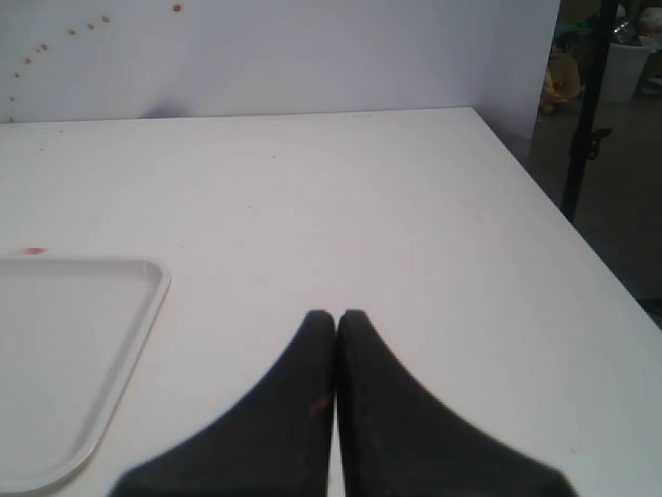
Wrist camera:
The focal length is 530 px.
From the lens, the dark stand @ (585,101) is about 84 cm away.
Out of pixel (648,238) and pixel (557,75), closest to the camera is pixel (648,238).
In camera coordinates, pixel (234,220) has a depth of 49 cm.
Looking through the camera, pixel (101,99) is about 67 cm away.
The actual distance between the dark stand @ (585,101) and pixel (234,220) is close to 64 cm.
